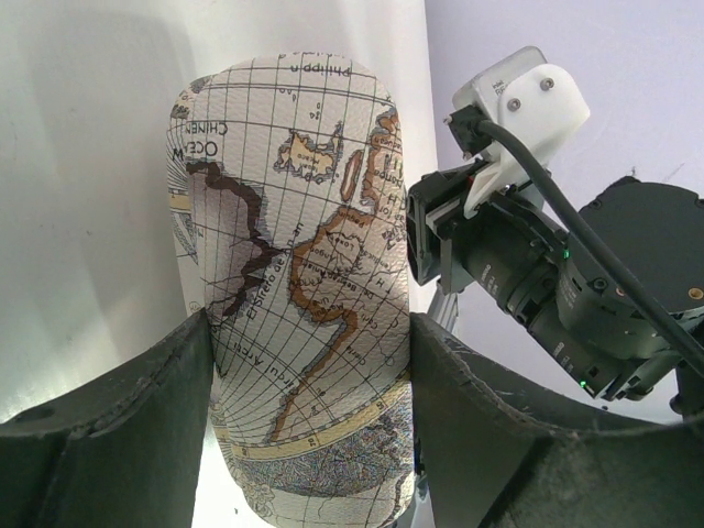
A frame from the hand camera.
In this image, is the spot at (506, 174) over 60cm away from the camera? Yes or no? no
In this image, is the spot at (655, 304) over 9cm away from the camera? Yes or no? yes
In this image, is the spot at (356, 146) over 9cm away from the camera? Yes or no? yes
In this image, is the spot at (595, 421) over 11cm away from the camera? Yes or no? no
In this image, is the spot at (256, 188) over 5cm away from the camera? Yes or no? yes
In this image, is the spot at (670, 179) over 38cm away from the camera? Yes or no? yes
